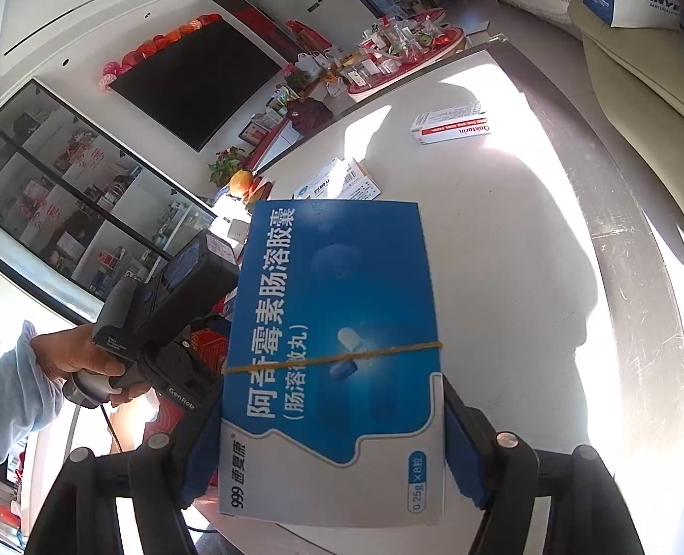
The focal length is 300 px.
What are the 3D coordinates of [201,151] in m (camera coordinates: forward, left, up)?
(2.208, 1.173, 1.087)

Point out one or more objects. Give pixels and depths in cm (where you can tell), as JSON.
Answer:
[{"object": "rubber band", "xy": [334, 358]}, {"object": "white-and-red box", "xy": [452, 125], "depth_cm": 27.6}]

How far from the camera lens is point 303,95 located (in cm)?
296.9

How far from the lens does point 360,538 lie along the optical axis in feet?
0.45

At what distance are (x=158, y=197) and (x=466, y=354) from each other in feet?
7.14

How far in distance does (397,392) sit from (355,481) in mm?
32

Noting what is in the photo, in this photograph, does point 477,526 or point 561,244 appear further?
point 561,244

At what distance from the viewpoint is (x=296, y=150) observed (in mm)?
671

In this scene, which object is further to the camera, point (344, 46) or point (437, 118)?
point (344, 46)

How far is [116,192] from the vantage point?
150.7 centimetres

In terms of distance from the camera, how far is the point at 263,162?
2419 mm

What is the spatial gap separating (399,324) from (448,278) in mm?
122

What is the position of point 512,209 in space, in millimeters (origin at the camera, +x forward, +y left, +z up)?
(200, -129, 54)

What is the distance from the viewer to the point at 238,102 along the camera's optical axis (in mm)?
2503

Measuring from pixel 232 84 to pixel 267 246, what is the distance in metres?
3.22

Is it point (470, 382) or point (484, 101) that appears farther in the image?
point (484, 101)

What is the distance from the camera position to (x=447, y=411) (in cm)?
8.6

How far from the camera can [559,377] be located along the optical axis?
12.3 centimetres
